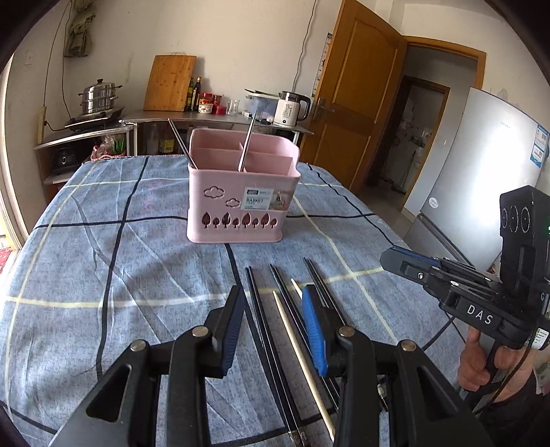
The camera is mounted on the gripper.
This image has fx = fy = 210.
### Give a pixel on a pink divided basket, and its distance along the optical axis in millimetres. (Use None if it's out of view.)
(241, 199), 268 millimeters

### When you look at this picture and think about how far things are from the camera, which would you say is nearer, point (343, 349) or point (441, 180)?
point (343, 349)

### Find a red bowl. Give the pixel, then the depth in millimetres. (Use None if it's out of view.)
None

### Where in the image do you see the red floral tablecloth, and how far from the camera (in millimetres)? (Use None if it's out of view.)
None

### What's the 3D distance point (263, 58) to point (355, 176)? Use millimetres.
approx. 1320 millimeters

